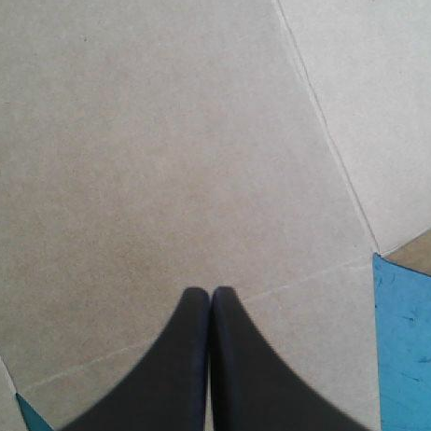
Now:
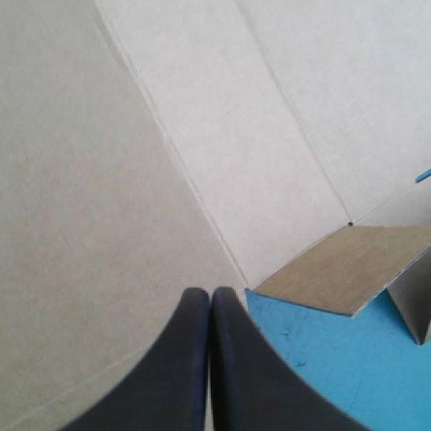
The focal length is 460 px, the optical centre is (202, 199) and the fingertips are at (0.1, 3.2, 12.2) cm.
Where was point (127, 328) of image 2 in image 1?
[201, 284]
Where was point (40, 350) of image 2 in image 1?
[86, 295]
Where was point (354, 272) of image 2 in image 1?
out of view
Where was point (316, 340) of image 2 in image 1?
out of view
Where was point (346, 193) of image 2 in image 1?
out of view
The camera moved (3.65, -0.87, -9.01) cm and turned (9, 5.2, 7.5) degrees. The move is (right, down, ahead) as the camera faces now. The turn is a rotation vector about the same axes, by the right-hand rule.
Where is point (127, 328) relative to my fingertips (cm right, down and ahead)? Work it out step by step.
In image 1: (201, 284)
Lens distortion: small
Corrected for the turn = (201, 284) rotated by (-9, -5.2, -7.5) degrees = (175, 364)
Shift in x = 175 - 127 = 48 px
Pixels from centre = 175 - 202 = -27 px
Depth = (focal length * move right - pixels from centre * move ahead) / shift = (460 * 3.65 - (-27) * (-9.01)) / 48 = (1679 - 243.27) / 48 = 1435.73 / 48 = 29.9 cm
Right of the camera = (x - centre x) * depth / focal length = (127 - 202) * 29.9 / 460 = -4.9 cm
Down from the camera = (y - centre y) * depth / focal length = (328 - 199) * 29.9 / 460 = 8.4 cm
Offset = (right, down, depth) - fingertips = (-4.9, 8.4, 29.9) - (0.1, 3.2, 12.2) = (-5.0, 5.2, 17.7) cm
Between the fingers? no
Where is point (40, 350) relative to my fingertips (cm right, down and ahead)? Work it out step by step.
In image 1: (86, 295)
Lens distortion: small
Corrected for the turn = (86, 295) rotated by (-9, -5.2, -7.5) degrees = (53, 396)
Shift in y = 396 - 350 = 46 px
Pixels from centre = 396 - 199 = 197 px
Depth = (focal length * move down - pixels from centre * move ahead) / shift = (460 * (-0.87) - 197 * (-9.01)) / 46 = (-400.2 - (-1774.97)) / 46 = 1374.77 / 46 = 29.9 cm
Right of the camera = (x - centre x) * depth / focal length = (40 - 202) * 29.9 / 460 = -10.5 cm
Down from the camera = (y - centre y) * depth / focal length = (350 - 199) * 29.9 / 460 = 9.8 cm
Offset = (right, down, depth) - fingertips = (-10.5, 9.8, 29.9) - (0.1, 3.2, 12.2) = (-10.6, 6.6, 17.7) cm
Between the fingers? no
